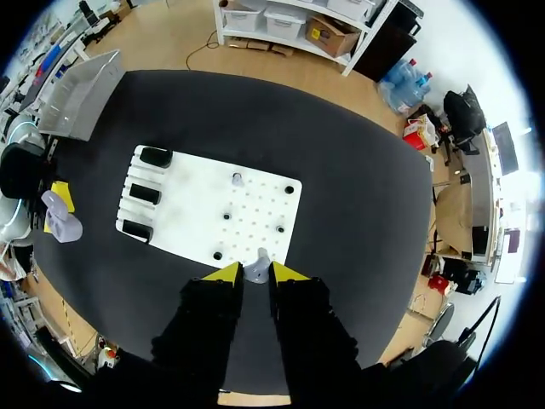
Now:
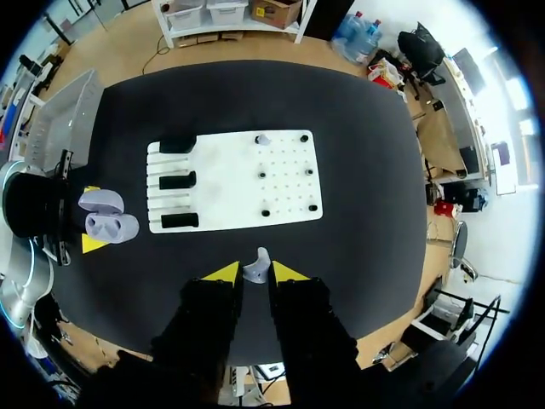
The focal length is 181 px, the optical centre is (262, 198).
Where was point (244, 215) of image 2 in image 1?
[197, 248]
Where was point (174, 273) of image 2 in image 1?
[126, 272]
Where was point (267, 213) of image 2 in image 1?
[220, 257]
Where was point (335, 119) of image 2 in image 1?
[338, 175]
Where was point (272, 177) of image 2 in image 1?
[237, 222]
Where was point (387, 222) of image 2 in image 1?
[356, 303]
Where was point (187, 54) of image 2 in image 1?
[232, 57]
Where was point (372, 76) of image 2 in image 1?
[409, 130]
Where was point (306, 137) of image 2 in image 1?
[291, 189]
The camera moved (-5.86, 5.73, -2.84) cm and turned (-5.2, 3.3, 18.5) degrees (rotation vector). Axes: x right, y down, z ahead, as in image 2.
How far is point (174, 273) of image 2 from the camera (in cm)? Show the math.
In image 1: (126, 272)
Lens distortion: too large to triangulate
Depth ≈ 26.9 cm
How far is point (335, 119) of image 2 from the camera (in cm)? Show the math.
In image 1: (338, 175)
Lens distortion: too large to triangulate
Depth ≈ 31.7 cm
